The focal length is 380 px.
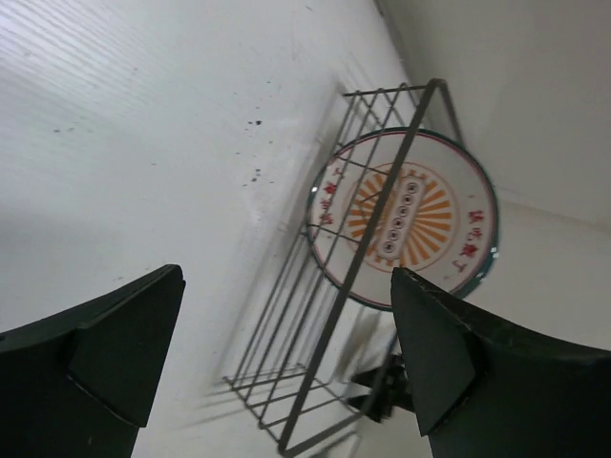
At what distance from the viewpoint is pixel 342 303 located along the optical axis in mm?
348

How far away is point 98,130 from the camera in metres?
0.235

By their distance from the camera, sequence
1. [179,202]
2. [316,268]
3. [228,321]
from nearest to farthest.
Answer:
[179,202], [228,321], [316,268]

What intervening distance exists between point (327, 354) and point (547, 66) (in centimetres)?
53.7

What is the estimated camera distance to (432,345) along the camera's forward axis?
0.103 meters

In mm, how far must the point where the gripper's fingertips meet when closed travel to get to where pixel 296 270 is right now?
334

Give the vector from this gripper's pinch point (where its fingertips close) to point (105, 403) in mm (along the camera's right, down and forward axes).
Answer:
(-43, 26, -57)

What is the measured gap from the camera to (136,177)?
0.266 m

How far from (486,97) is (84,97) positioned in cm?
56.6

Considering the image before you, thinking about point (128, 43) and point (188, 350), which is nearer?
point (128, 43)

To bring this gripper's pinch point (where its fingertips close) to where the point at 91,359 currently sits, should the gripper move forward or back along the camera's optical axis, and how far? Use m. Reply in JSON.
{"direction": "back", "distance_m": 0.064}

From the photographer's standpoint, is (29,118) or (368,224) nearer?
(29,118)

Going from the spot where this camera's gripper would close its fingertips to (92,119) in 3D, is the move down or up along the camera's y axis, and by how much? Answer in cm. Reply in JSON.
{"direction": "up", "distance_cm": 8.7}

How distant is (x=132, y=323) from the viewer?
0.347 ft

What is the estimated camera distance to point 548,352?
64 millimetres

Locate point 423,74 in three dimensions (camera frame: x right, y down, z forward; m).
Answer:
(0.196, -0.247, 0.583)

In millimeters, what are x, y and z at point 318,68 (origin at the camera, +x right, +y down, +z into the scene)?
(21, -169, 383)

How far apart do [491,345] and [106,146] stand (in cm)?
24.7

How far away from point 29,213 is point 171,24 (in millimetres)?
151

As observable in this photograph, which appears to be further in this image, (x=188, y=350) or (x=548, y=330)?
(x=548, y=330)

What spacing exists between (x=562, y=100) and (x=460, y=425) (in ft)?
1.894

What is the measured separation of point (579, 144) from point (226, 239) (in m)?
0.583

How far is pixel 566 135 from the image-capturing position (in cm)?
58.1

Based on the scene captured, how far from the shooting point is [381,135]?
0.415m

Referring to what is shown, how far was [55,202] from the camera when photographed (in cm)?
22.9

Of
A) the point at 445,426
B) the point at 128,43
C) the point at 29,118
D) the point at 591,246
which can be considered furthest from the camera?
the point at 591,246

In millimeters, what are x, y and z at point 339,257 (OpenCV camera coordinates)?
(45, 27, 414)
